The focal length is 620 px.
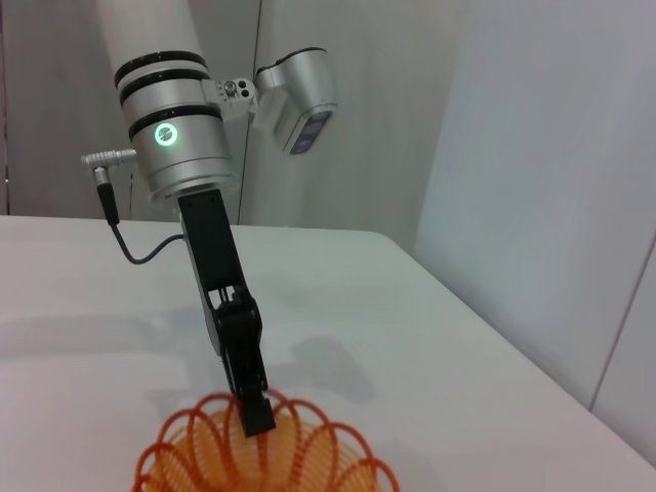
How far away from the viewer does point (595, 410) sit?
58.8 centimetres

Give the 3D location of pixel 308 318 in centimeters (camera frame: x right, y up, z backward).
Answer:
(-2.8, -7.2, -63.2)

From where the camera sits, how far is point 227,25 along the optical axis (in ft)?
4.763

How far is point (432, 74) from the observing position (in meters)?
0.908

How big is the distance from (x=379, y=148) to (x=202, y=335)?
1.922 ft

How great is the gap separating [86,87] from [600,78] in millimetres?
1186

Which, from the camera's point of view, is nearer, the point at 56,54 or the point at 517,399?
the point at 517,399

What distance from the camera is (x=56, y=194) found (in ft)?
4.994

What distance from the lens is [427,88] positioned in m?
0.916

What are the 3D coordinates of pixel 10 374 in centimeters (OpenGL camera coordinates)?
(-23.8, -9.3, -45.9)

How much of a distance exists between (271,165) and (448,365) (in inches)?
41.78

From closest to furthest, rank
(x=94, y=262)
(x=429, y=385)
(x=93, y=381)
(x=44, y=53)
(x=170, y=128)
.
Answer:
(x=170, y=128), (x=93, y=381), (x=429, y=385), (x=94, y=262), (x=44, y=53)

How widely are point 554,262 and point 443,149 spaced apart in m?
0.267

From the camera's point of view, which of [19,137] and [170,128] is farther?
[19,137]

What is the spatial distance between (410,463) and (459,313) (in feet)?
0.948

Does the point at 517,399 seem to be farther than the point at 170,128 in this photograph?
Yes

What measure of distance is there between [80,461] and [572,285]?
0.471 metres

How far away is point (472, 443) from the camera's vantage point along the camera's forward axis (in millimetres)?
492

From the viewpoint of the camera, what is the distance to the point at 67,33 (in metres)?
1.364

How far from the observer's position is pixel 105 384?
46.9 centimetres

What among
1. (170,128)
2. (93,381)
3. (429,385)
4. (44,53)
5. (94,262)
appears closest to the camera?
(170,128)

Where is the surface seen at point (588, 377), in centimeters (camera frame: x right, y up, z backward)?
(24.4, -12.5, -60.1)

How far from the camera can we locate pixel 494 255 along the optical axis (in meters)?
0.743
